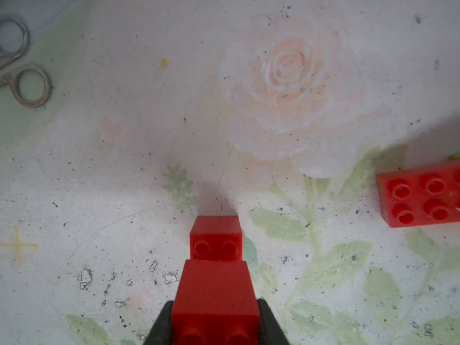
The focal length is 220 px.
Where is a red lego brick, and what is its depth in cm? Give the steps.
Pixel: (446, 192)
Opposite edges: (451, 161), (457, 221)
Span in pixels = √((457 - 451)² + (221 - 161)²) = 60 px
True span ≈ 3.4 cm
Distance = focal length × true span / span in pixels = 220 × 3.4 / 60 = 12.5 cm
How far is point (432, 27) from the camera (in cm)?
14.7
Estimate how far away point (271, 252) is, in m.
0.171
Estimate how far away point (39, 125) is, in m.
0.167
